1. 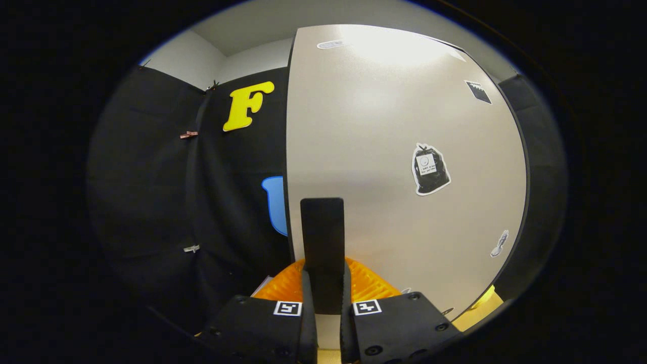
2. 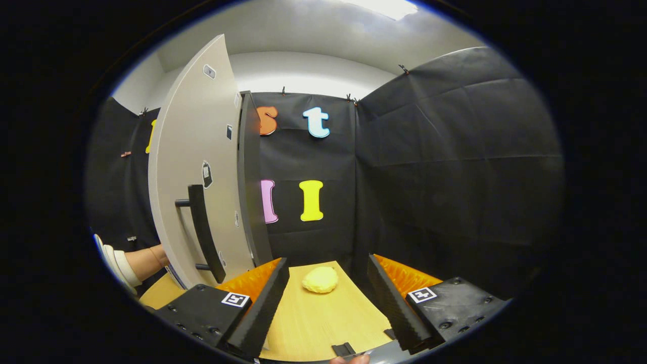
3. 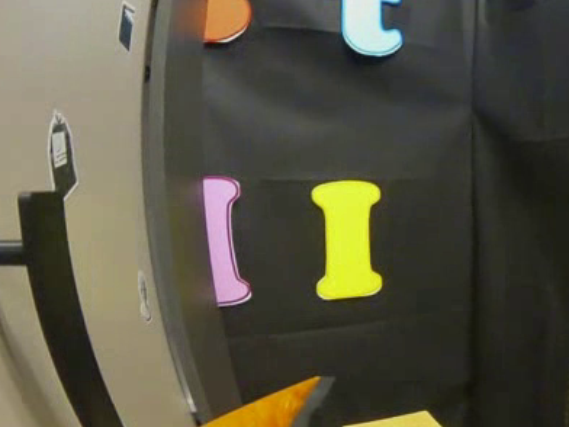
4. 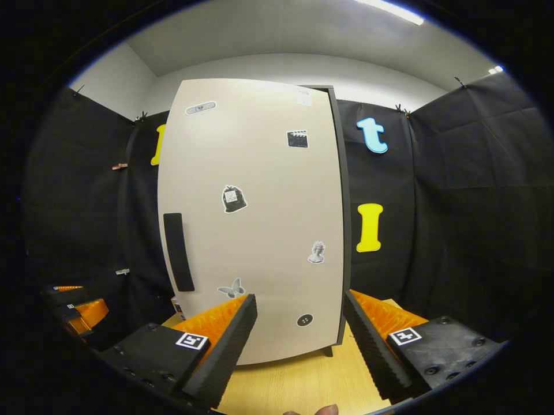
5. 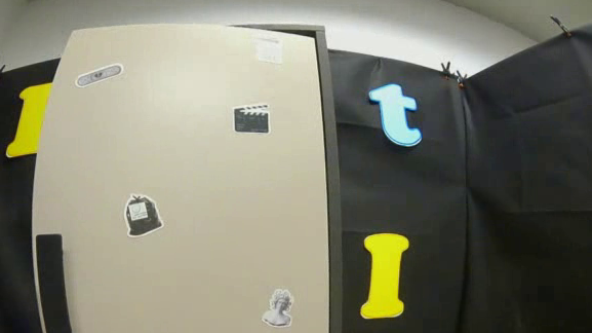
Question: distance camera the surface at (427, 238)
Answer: roughly 0.997 m

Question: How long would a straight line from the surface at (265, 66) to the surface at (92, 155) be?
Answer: roughly 0.237 m

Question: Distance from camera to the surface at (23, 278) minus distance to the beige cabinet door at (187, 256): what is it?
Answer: roughly 0.361 m

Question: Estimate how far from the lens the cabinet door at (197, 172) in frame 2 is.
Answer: roughly 0.180 m

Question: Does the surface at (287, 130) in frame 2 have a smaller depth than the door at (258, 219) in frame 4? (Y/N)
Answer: N

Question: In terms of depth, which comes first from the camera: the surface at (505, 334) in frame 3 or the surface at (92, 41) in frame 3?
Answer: the surface at (92, 41) in frame 3

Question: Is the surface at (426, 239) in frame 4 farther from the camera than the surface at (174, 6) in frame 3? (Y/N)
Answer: Y

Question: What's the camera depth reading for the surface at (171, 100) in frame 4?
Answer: roughly 0.878 m

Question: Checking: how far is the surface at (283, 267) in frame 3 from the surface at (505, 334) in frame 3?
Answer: roughly 0.540 m

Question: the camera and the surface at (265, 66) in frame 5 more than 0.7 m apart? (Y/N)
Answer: N

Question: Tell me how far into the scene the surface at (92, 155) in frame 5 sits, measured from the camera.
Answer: roughly 0.291 m

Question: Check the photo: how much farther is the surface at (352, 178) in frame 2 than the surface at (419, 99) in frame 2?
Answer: roughly 0.574 m

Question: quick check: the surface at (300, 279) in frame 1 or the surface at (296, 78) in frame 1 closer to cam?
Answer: the surface at (300, 279) in frame 1

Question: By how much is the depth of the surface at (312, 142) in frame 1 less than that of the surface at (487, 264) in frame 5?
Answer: 0.759 m

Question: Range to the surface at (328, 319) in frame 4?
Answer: roughly 0.344 m

